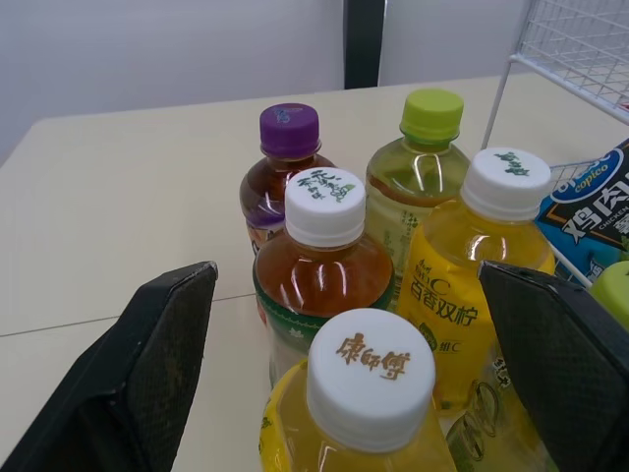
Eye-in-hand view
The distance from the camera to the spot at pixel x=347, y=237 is 13.9 cm.
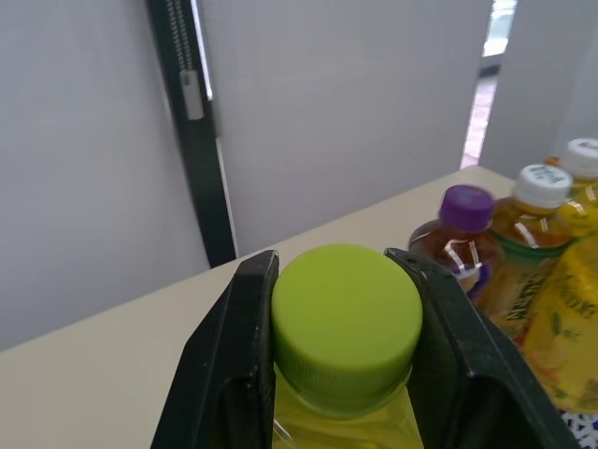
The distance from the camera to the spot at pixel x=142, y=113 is 57.5 cm.
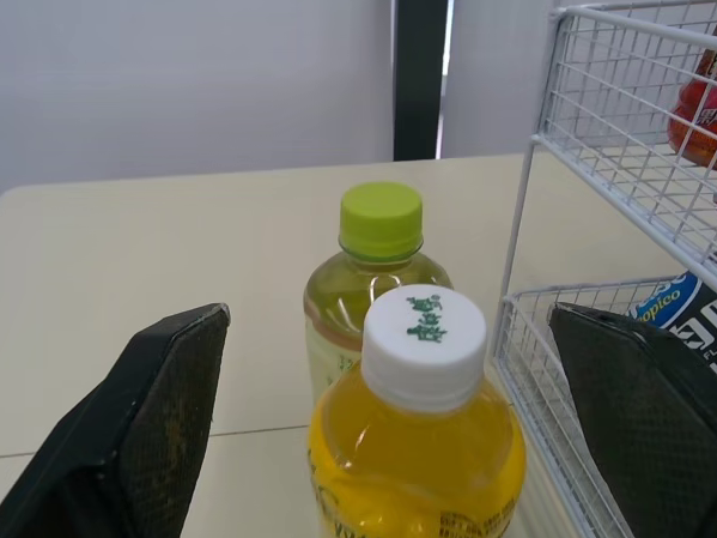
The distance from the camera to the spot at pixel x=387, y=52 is 68.1 cm.
